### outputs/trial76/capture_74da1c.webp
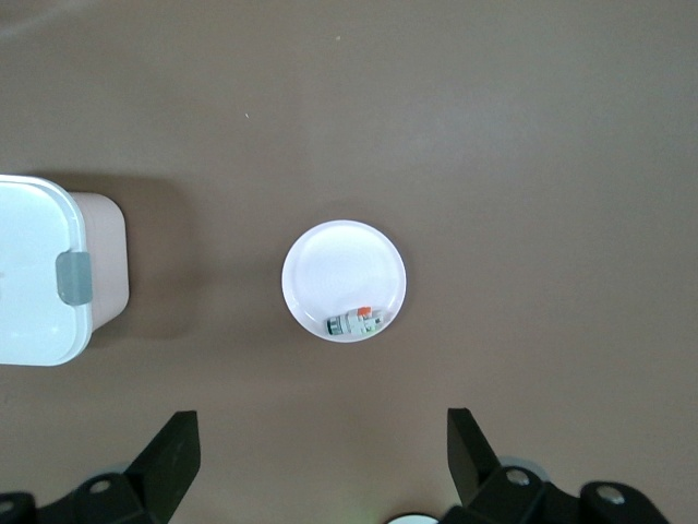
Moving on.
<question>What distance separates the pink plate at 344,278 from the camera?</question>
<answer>25.0 inches.</answer>
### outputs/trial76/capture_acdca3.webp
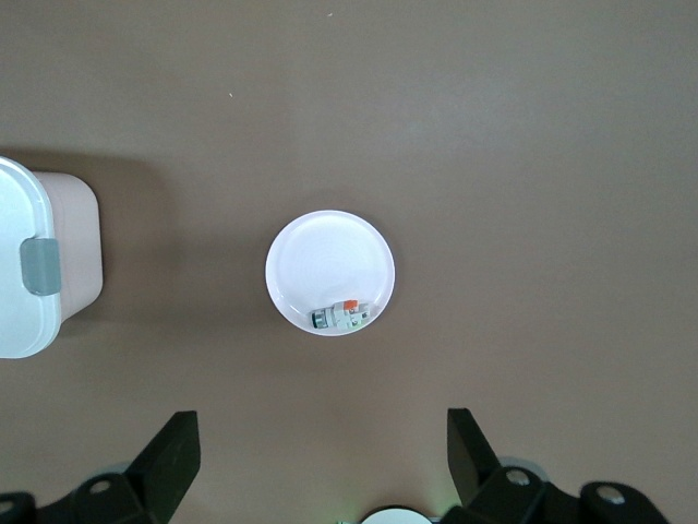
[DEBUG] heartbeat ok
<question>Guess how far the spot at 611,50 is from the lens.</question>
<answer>I'd say 21.1 inches.</answer>
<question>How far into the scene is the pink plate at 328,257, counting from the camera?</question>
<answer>That's 23.8 inches.</answer>
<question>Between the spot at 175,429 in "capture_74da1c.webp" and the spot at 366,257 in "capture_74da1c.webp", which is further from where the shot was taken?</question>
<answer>The spot at 366,257 in "capture_74da1c.webp" is further.</answer>
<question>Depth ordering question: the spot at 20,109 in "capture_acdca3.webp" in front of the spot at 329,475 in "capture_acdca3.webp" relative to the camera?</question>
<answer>Yep</answer>
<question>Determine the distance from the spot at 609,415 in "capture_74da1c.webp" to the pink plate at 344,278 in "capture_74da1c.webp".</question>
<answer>The distance is about 18.1 inches.</answer>
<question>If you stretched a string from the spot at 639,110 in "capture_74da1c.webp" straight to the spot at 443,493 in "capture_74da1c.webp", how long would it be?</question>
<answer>Around 25.5 inches, point to point.</answer>
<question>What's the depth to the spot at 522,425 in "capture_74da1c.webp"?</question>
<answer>26.0 inches, roughly.</answer>
